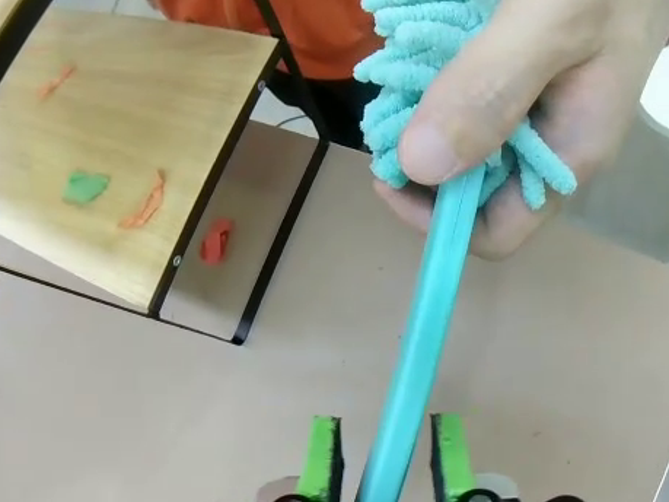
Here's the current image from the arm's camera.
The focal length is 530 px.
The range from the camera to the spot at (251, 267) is 49.6 cm.
